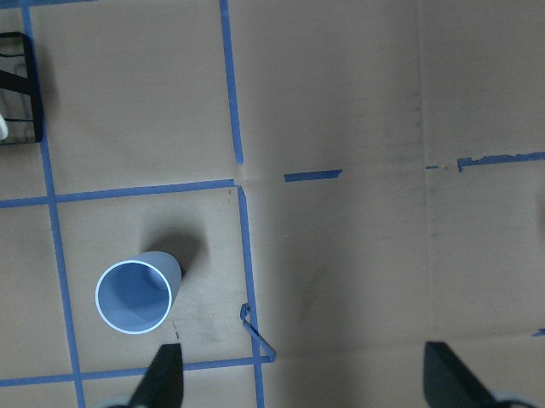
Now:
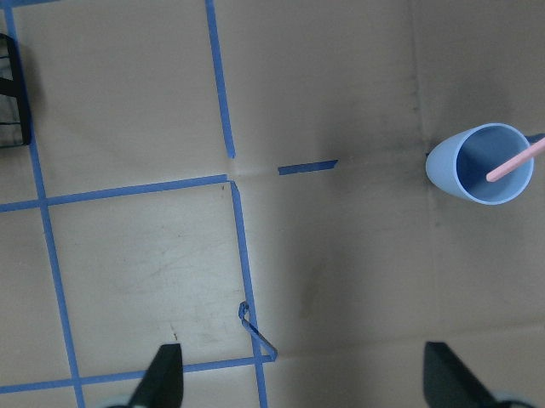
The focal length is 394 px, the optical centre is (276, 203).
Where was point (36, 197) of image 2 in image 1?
[45, 194]
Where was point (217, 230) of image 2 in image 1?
[223, 233]
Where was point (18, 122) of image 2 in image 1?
[30, 120]
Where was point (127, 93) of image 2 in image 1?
[140, 96]
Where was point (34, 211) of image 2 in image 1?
[42, 207]
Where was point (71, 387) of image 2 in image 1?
[72, 382]
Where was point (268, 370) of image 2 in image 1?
[267, 370]
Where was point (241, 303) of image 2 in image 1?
[243, 305]
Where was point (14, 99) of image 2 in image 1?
[28, 96]
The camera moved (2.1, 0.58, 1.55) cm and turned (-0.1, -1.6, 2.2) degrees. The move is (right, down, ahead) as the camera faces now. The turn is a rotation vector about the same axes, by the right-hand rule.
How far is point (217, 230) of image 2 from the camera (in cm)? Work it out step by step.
In image 1: (223, 233)
Lens distortion: small
With the camera's turn undone = (223, 233) rotated by (0.1, 1.6, -2.2) degrees = (235, 234)
Disparity in x = 235 − 217 = 18 px
Pixels from centre = 235 − 276 = -41 px
Depth = (focal length × move right − pixels from centre × move ahead) ÷ disparity = (394 × 2.1 − (-41) × 1.55) ÷ 18 = (827.4 − (-63.55)) ÷ 18 = 890.95 ÷ 18 = 49.5 cm
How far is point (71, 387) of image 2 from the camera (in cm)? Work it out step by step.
In image 1: (72, 382)
Lens distortion: small
With the camera's turn undone = (72, 382) rotated by (0.1, 1.6, -2.2) degrees = (93, 386)
Disparity in x = 93 − 71 = 22 px
Pixels from centre = 93 − 276 = -183 px
Depth = (focal length × move right − pixels from centre × move ahead) ÷ disparity = (394 × 2.1 − (-183) × 1.55) ÷ 22 = (827.4 − (-283.65)) ÷ 22 = 1111.05 ÷ 22 = 50.5 cm
